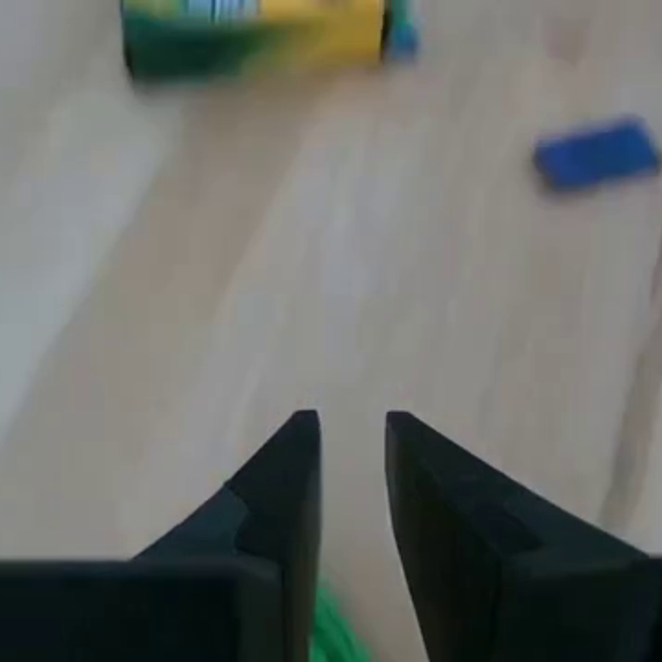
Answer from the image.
Horizontally in the frame, is the blue eraser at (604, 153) to the right or left of the hand? Return JSON.
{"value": "right"}

In the camera frame, which vertical direction should the end effector take to avoid the blue eraser: down or up? Return JSON.
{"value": "down"}

